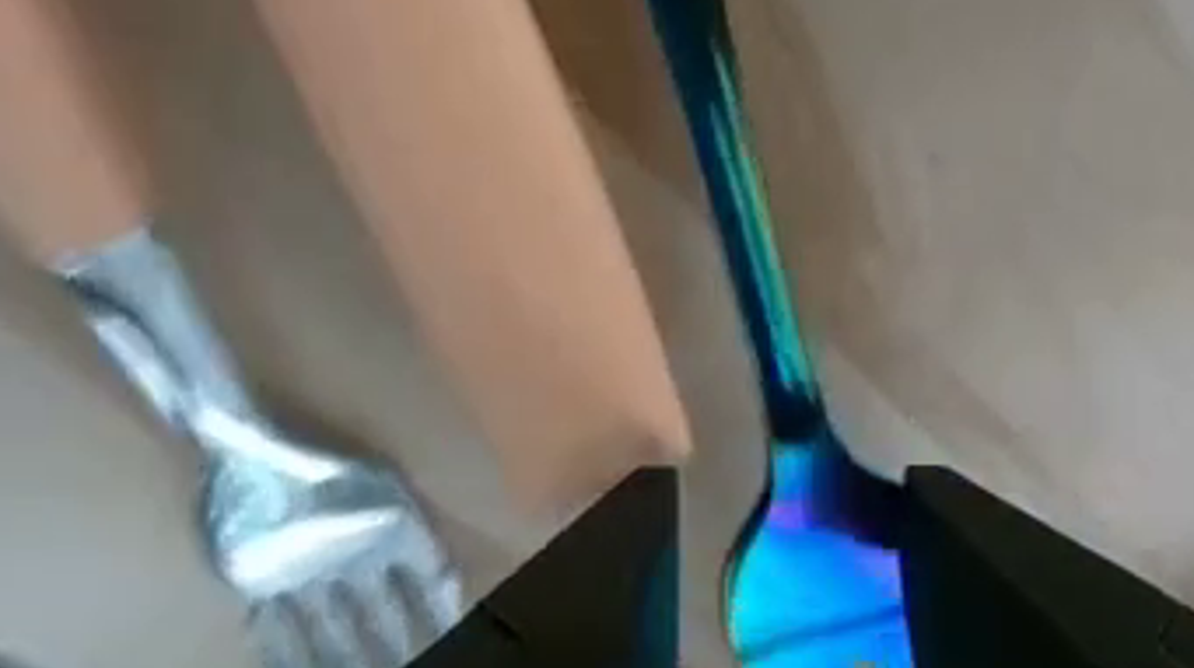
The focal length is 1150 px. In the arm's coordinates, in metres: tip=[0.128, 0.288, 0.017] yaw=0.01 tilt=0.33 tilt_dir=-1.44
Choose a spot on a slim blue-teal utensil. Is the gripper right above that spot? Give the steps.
Slim blue-teal utensil: at (810, 582)
Going straight down, the gripper lands at: (813, 462)
Gap right in the image ≈ 0.001 m
Gap up in the image ≈ -0.016 m
Image right, in the arm's axes = (cos(yaw), sin(yaw)) = (cos(0.01), sin(0.01)) = (1.000, 0.010)
Image up, in the arm's axes = (-sin(yaw), cos(yaw)) = (-0.010, 1.000)
Move = gap right × image right + gap up × image up = 0.001 × (1.000, 0.010) + (-0.016) × (-0.010, 1.000) = (0.001, -0.016) m
Goal = tip + move = (0.128, 0.288) + (0.001, -0.016) = (0.129, 0.272) m
Length of the move = √(0.001² + (-0.016)²) = 0.016 m
Lined up (within 0.02 m)? 0.016 < 0.02, so yes
